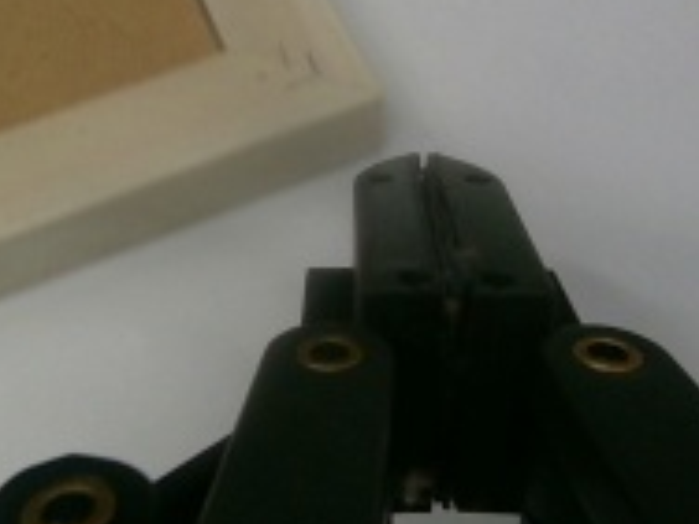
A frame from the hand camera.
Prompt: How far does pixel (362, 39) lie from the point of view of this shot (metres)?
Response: 0.179 m.

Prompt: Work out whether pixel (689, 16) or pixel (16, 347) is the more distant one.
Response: Pixel (689, 16).

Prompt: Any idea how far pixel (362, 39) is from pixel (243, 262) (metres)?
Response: 0.060 m.

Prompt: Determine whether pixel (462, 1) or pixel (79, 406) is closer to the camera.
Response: Pixel (79, 406).

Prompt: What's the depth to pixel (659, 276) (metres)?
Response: 0.152 m.

